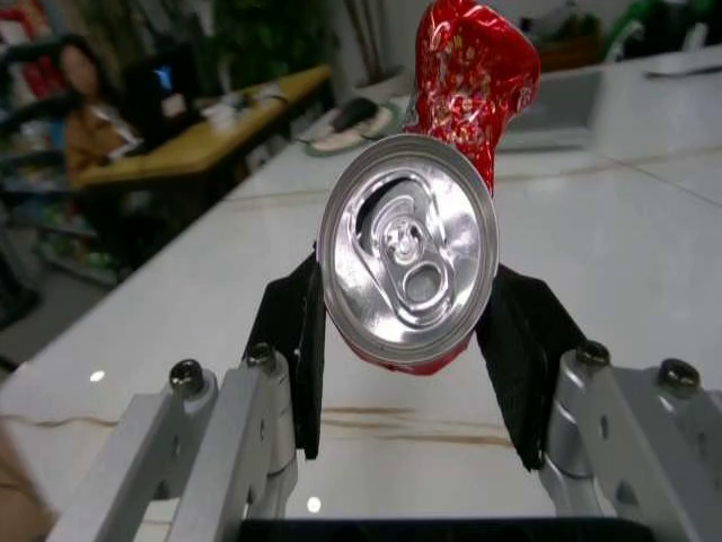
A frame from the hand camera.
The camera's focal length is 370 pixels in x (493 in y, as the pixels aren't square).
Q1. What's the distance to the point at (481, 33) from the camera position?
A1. Roughly 13.0 cm.

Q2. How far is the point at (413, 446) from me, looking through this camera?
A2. 25.2 cm, roughly.

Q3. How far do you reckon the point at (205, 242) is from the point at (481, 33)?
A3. 57.5 cm

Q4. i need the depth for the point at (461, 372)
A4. Estimated at 28.1 cm.

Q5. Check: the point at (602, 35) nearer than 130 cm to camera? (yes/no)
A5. no

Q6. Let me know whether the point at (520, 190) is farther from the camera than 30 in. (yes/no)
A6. no

